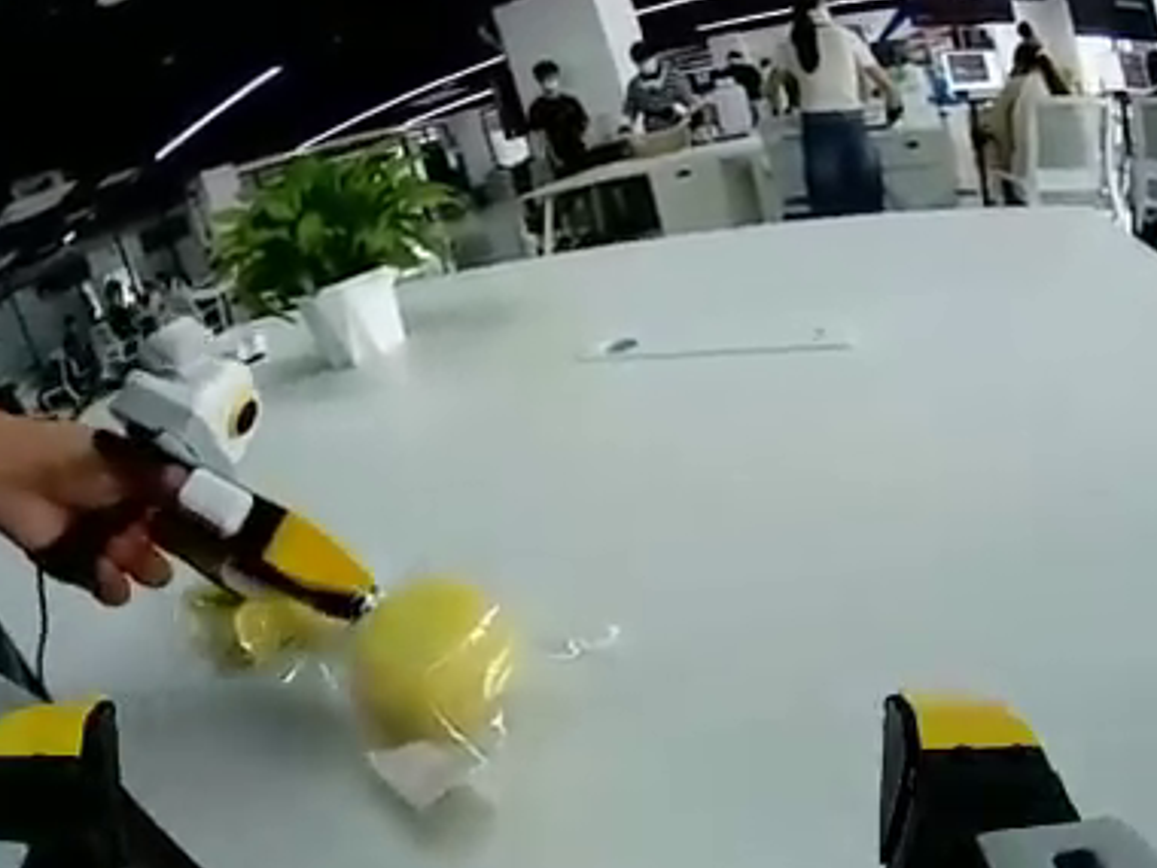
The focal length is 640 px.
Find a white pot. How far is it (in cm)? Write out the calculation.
Location: (351, 318)
Edge pixels: (313, 338), (401, 305)
Size in pixels = sqrt((401 - 313)^2 + (338 - 305)^2) = 94 px
Real size ≈ 14.6 cm
Depth = focal length * real size / size in pixels = 640 * 14.6 / 94 = 99.4 cm
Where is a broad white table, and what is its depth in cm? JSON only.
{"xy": [984, 531], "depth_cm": 26.4}
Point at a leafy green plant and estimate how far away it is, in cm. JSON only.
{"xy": [333, 220], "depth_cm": 86.5}
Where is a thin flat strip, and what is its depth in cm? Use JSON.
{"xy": [717, 348], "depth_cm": 61.2}
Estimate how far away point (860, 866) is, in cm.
15.0
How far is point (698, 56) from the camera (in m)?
5.106
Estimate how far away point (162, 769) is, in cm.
28.1
